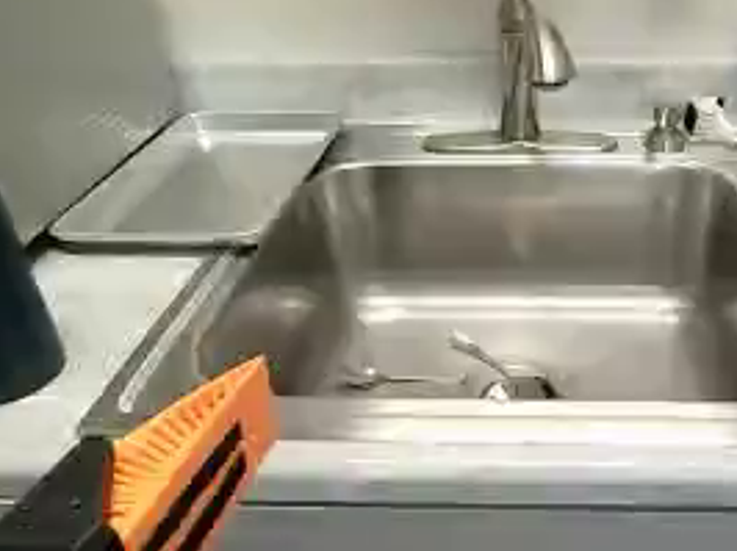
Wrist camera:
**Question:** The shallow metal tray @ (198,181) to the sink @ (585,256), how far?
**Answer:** approx 0.477 m

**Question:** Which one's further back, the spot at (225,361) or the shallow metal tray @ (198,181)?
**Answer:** The shallow metal tray @ (198,181) is further.

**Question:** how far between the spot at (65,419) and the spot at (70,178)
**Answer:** roughly 0.314 m

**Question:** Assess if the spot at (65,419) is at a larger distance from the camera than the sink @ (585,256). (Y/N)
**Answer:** N

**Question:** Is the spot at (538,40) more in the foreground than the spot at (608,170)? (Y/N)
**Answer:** Y

